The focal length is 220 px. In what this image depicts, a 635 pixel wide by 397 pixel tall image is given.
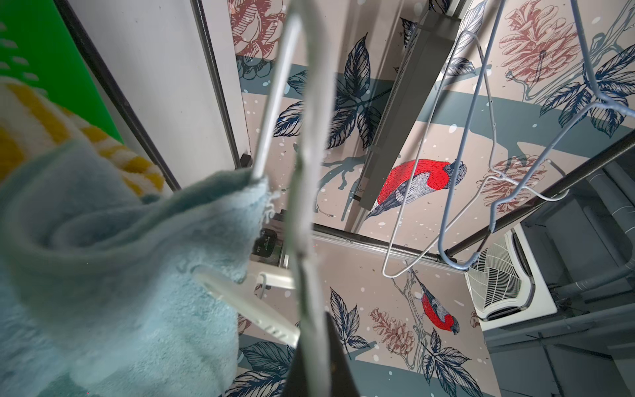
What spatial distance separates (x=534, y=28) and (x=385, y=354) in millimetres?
879

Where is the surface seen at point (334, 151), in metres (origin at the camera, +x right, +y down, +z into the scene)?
(0.057, -0.126, 0.702)

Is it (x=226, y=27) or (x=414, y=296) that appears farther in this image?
(x=414, y=296)

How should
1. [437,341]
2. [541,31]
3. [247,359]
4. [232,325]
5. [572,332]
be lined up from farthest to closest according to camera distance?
[572,332]
[437,341]
[247,359]
[541,31]
[232,325]

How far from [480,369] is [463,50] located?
0.910m

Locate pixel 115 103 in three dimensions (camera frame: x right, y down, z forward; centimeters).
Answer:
(-22.2, -9.4, 24.6)

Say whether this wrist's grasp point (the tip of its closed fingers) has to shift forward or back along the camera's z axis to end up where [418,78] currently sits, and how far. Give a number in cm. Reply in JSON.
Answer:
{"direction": "forward", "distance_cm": 25.0}

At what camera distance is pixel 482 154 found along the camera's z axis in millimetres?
620

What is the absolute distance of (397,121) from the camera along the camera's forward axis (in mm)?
403

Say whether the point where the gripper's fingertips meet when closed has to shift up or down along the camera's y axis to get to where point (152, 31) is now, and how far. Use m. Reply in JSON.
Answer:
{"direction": "up", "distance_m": 0.240}

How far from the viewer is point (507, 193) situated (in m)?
0.703

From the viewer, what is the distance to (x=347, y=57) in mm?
501

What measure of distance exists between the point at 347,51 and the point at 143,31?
14.74 inches

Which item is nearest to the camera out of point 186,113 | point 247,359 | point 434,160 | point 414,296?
point 186,113

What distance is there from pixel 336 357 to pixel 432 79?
0.379m

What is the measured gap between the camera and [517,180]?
0.662 meters

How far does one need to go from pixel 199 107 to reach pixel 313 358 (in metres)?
0.437

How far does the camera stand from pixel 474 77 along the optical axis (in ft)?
1.590

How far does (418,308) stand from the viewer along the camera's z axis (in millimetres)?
859

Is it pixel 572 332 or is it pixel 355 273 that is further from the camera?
pixel 572 332

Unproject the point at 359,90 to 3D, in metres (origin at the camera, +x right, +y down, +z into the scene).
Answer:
(0.106, -0.239, 0.550)

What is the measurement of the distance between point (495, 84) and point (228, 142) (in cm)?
61.6

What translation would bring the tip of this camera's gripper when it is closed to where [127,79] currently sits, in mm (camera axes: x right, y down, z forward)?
(-219, -175, 164)

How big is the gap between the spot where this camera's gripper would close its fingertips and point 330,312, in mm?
812

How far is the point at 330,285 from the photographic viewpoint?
888mm

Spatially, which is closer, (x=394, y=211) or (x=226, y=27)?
(x=226, y=27)

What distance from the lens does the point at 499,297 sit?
6.950 feet
